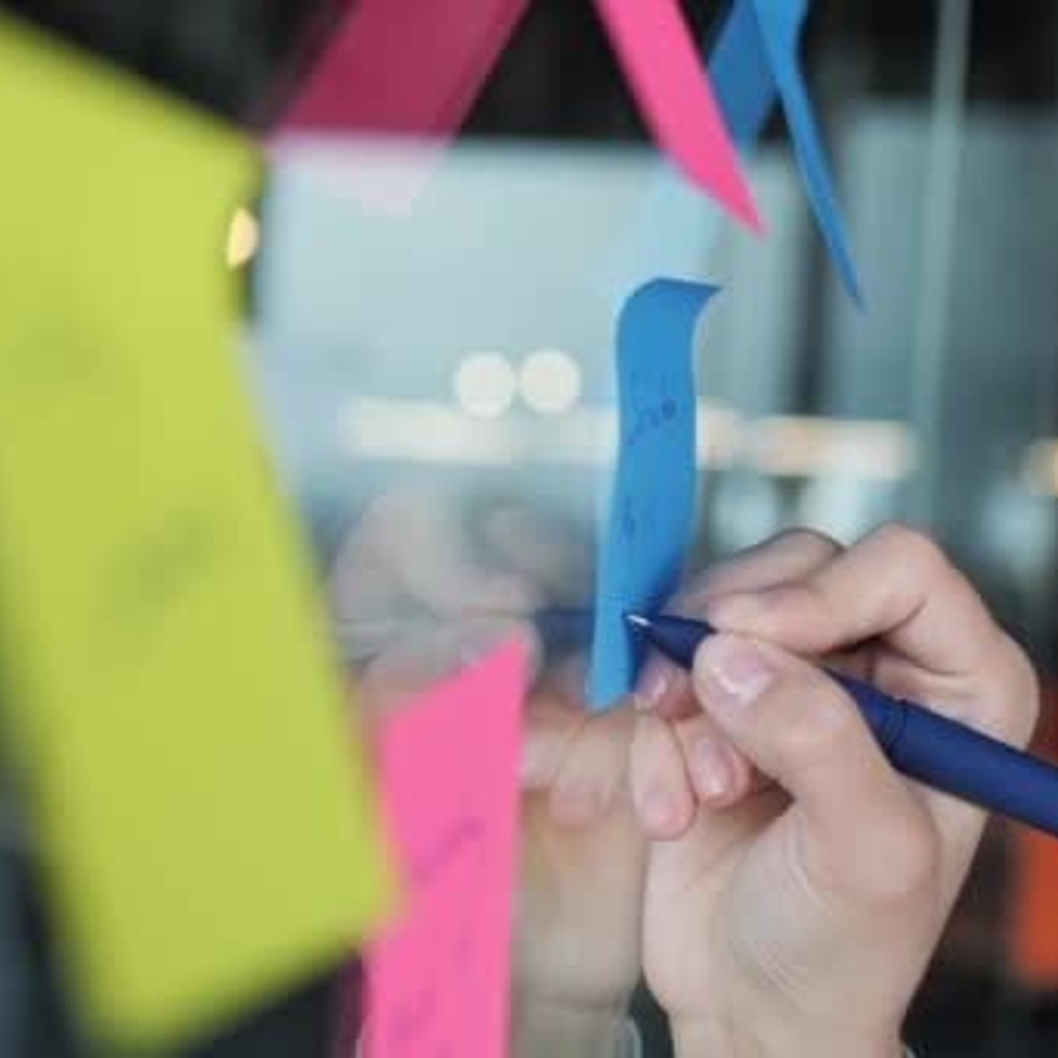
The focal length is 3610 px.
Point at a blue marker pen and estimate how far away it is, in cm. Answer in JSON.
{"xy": [1044, 796], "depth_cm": 65.0}
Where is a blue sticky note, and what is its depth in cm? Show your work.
Location: (648, 474)
Endpoints: (617, 700), (672, 279)
Apparent size = sqrt((672 - 617)^2 + (700 - 279)^2) = 425 px
Physical size: about 7.4 cm
Distance from the camera = focal length * physical size / apparent size = 3610 * 7.4 / 425 = 62.9 cm
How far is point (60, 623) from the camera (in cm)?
45.5
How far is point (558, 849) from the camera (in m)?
0.71
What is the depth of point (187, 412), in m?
0.48
